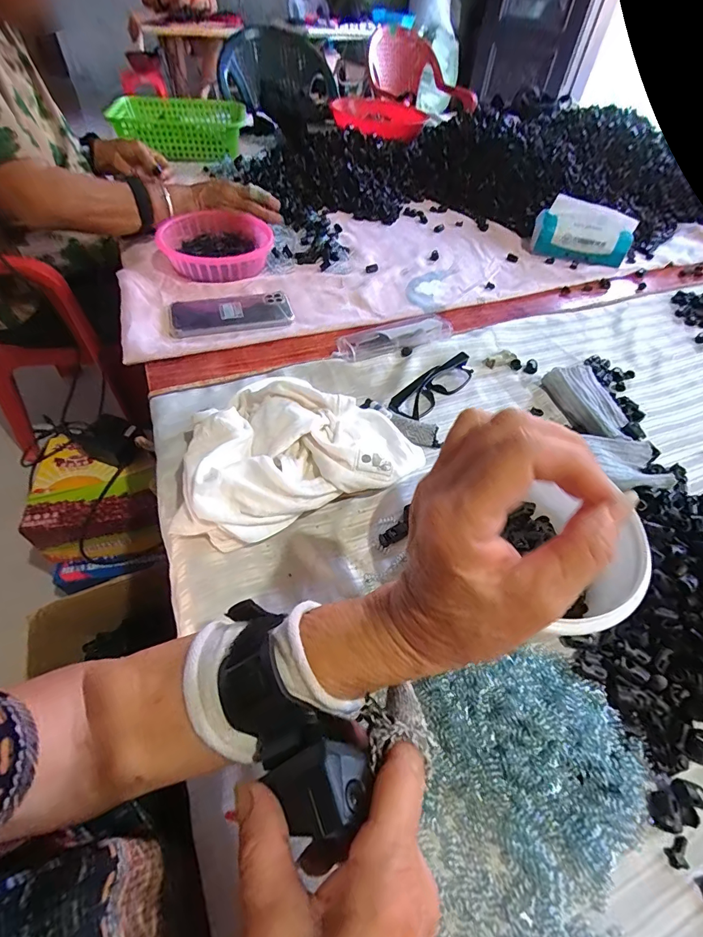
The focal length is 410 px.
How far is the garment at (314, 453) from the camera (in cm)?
40.5
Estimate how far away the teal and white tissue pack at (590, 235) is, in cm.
75.4
